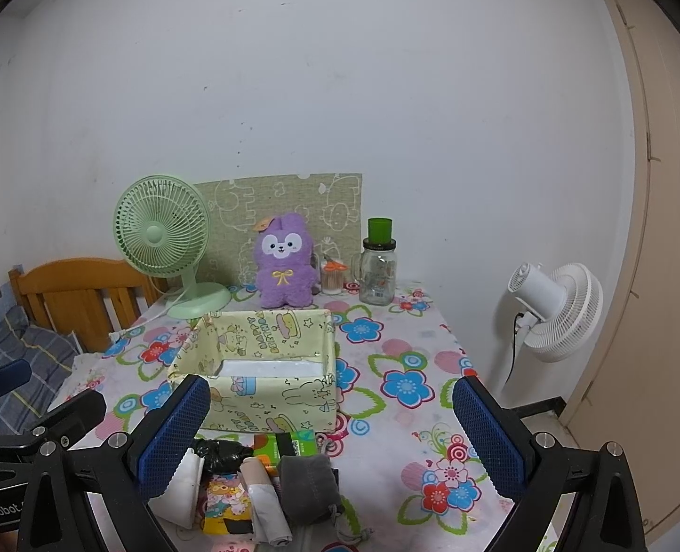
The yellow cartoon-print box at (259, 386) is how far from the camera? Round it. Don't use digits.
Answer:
twenty-eight centimetres
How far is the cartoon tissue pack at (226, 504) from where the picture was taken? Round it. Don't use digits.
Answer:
nineteen centimetres
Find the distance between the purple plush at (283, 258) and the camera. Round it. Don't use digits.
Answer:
sixty-two centimetres
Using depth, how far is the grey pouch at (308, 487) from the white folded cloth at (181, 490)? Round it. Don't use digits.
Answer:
thirteen centimetres
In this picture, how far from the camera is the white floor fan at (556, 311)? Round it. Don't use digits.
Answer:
sixty centimetres
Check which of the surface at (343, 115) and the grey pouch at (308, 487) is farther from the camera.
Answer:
the surface at (343, 115)
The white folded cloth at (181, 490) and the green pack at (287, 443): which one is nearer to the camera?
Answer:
the white folded cloth
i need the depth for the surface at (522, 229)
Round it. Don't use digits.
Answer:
seventy-three centimetres
